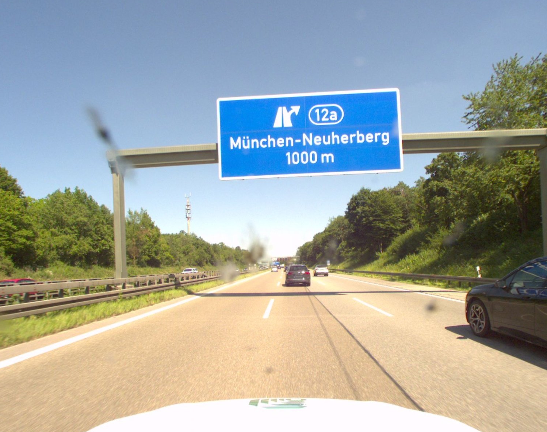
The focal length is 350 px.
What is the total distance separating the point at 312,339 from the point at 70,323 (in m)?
6.17

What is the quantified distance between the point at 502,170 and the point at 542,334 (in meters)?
22.5

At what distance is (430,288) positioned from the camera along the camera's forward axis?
22.2 meters

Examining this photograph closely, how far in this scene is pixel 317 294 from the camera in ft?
59.9

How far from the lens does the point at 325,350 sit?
20.1 ft

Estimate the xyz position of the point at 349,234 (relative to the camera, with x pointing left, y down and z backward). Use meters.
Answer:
(-15.17, 3.86, -70.63)

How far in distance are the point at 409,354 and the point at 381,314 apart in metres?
4.76

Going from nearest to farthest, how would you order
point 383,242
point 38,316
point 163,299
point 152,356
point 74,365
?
point 74,365 < point 152,356 < point 38,316 < point 163,299 < point 383,242

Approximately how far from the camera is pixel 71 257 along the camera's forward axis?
54477 millimetres

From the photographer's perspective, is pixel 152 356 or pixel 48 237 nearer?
pixel 152 356

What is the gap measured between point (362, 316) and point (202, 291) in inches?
538

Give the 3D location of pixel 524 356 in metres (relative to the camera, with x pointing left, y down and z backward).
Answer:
(-4.04, 2.24, -5.46)

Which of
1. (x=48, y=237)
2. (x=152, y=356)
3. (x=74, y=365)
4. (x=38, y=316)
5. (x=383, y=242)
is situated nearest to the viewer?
(x=74, y=365)

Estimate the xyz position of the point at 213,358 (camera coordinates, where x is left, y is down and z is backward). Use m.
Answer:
(1.00, 2.35, -5.67)

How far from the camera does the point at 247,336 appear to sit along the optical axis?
7.35 m

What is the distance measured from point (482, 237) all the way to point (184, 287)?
26.0 metres

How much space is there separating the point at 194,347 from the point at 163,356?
74cm

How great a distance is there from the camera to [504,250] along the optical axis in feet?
88.9

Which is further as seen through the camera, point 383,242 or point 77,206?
point 383,242

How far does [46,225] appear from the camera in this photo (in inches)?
2095

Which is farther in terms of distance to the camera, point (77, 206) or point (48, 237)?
point (77, 206)

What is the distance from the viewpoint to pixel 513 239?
27.7m

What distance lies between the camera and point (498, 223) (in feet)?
96.0
